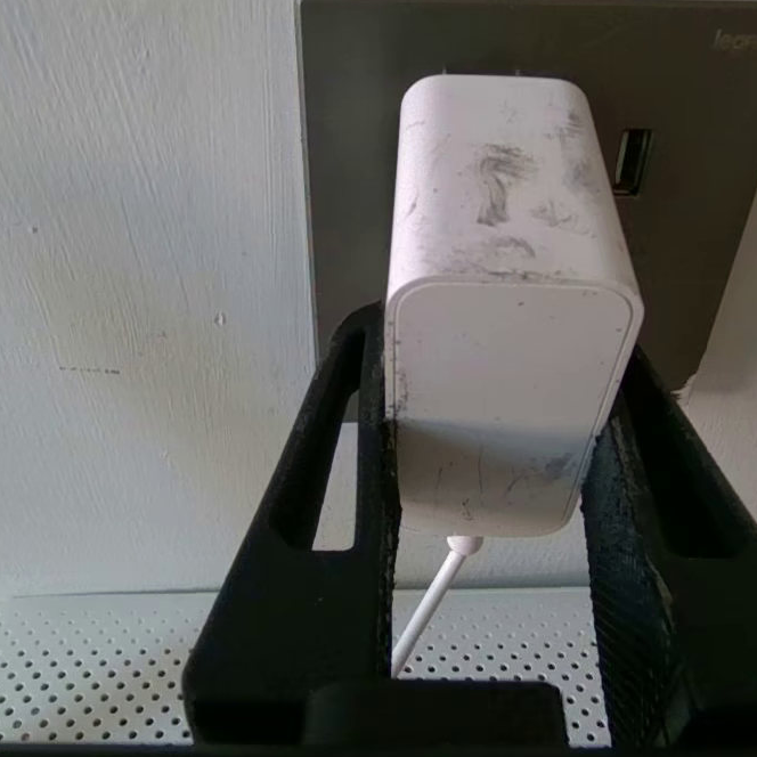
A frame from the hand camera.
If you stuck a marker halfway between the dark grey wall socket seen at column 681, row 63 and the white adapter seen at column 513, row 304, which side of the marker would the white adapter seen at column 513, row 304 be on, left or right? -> left
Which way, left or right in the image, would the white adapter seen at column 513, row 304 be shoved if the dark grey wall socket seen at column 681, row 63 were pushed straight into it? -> left
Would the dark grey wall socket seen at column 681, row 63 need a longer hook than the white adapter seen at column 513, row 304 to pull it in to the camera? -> yes
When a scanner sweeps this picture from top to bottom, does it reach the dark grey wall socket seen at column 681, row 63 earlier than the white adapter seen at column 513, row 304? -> yes
